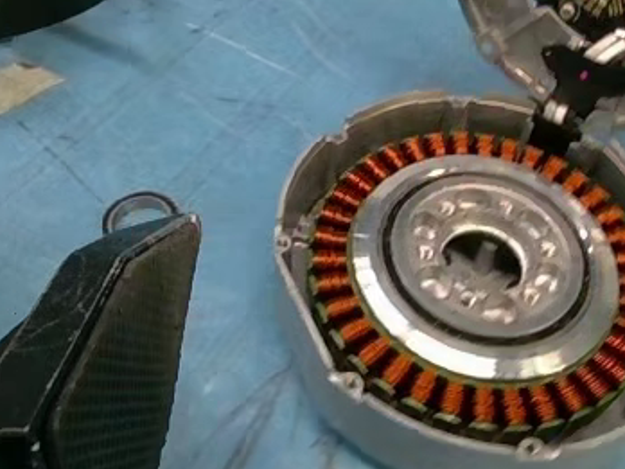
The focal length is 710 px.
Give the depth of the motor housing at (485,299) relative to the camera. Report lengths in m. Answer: Approximately 0.149 metres.
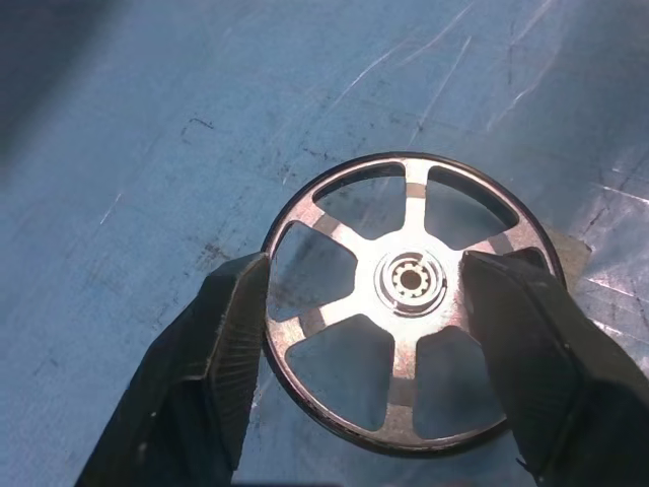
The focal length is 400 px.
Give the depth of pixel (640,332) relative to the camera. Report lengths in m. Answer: Approximately 0.105 metres.
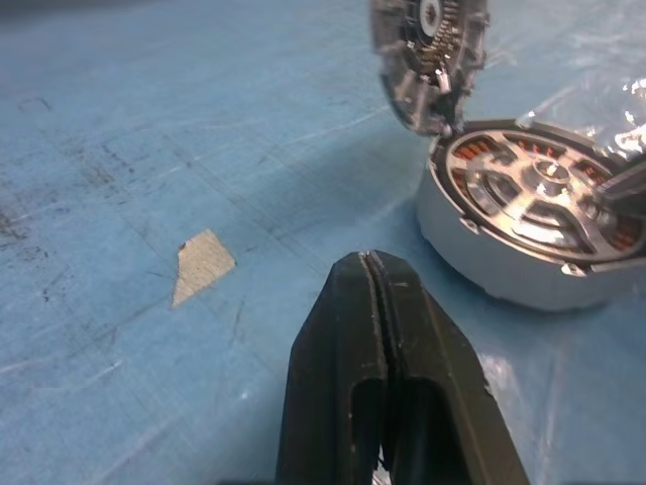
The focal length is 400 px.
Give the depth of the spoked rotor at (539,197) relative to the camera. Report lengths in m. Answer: Approximately 0.155 metres.
